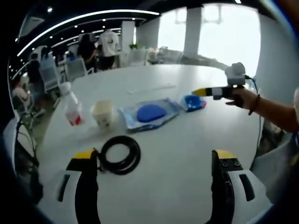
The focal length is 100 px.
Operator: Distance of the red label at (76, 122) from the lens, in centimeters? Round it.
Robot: The camera sees the red label at (76, 122) at a depth of 20 cm.
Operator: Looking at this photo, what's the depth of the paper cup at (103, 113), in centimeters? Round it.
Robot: The paper cup at (103, 113) lies at roughly 23 cm from the camera.
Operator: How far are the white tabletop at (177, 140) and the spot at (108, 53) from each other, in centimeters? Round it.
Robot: The white tabletop at (177, 140) and the spot at (108, 53) sit about 255 cm from each other.
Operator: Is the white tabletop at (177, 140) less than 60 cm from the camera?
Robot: yes
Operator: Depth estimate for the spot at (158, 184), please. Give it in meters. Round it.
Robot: The depth of the spot at (158, 184) is 0.17 m.
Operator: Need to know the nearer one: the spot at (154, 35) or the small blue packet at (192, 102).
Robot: Looking at the spot at (154, 35) and the small blue packet at (192, 102), the camera sits closer to the small blue packet at (192, 102).
